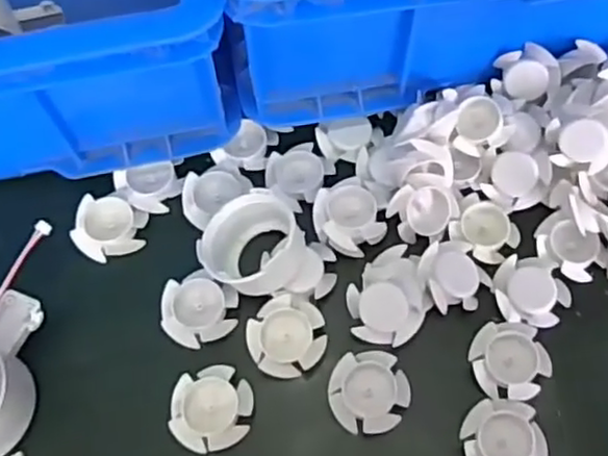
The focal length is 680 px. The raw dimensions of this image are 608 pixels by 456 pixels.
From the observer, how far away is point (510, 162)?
388 mm

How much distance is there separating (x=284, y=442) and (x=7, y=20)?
0.295m

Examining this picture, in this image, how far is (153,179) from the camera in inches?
16.07

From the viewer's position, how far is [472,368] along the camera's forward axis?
0.361 metres

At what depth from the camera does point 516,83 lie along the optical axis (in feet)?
1.308

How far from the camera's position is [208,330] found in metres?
0.376

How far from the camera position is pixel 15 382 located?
366mm

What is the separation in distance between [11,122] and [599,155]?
1.034ft

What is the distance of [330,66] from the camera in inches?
15.19

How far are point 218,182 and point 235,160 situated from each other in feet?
0.056

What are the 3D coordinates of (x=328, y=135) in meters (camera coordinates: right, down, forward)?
(0.016, -0.057, 0.416)

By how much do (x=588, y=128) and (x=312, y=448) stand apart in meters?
0.227

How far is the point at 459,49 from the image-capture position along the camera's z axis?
40.1 cm

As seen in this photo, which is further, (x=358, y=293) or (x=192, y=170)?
(x=192, y=170)

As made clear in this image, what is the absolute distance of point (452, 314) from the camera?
37.2cm

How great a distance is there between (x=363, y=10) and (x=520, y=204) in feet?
0.493

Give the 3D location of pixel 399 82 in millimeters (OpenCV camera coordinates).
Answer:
(58, -87, 396)

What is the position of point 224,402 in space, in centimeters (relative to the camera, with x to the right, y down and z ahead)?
(-3.9, 8.8, 36.0)

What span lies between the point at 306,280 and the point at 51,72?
0.166 metres

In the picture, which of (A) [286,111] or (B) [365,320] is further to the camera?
(A) [286,111]
